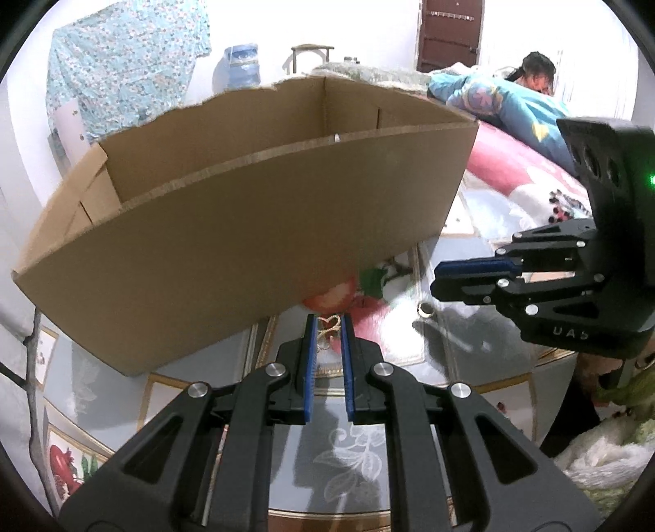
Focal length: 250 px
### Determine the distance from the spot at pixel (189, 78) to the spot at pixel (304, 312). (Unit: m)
2.002 metres

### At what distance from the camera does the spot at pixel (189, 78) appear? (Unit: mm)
1247 millimetres

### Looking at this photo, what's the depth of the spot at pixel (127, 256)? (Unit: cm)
7.6 centimetres

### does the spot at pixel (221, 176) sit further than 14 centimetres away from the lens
Nope

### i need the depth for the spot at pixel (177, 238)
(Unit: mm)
86 millimetres

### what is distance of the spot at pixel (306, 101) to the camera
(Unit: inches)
10.9 inches

